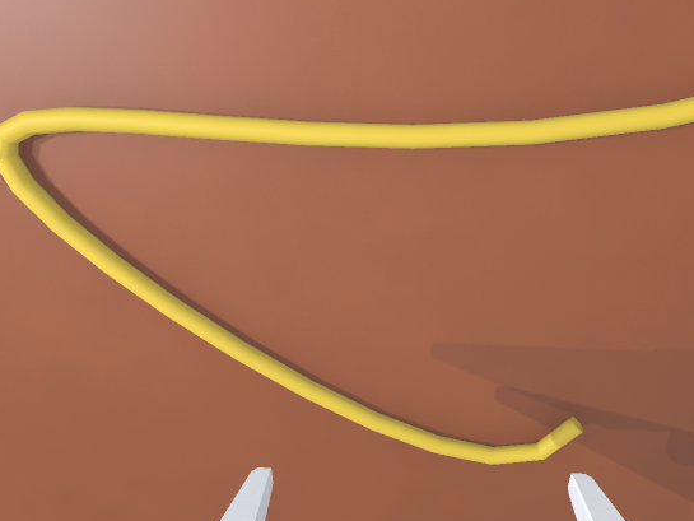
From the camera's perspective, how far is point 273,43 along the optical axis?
15.1 centimetres

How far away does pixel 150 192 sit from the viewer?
17.4 cm

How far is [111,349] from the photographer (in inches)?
8.03

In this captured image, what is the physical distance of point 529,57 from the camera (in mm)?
146

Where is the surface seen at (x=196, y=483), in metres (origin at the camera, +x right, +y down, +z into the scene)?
(-0.065, 0.097, 0.233)

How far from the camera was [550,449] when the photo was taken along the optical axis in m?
0.201

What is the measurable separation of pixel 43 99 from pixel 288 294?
0.307 feet

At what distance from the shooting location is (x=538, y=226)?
16.7 centimetres

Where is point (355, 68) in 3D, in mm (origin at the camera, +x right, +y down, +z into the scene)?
(3, -55, 151)

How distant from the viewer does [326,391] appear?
0.200 meters

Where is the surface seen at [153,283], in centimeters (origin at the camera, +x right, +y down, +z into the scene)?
(-6.6, 0.8, 18.5)

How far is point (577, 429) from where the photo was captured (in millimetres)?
196

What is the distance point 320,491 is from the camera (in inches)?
9.07
